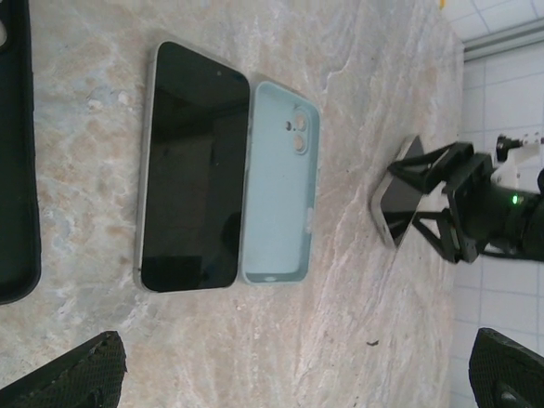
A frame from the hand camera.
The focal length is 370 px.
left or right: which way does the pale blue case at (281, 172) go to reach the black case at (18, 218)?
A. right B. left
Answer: B
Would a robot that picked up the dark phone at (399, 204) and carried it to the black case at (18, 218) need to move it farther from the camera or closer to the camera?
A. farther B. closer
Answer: B
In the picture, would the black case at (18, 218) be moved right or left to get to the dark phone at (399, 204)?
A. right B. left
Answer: A
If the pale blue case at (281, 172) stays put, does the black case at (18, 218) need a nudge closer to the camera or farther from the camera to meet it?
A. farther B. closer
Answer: A
